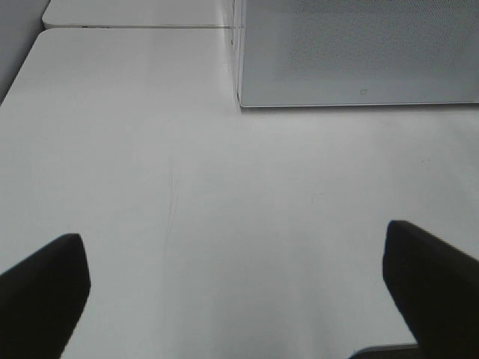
Counting only the direction the gripper points, the microwave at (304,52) is ahead of the jaw tips by 38.4 cm.
To face the microwave head-on, the hand should translate 9.0 cm right and 3.7 cm up.
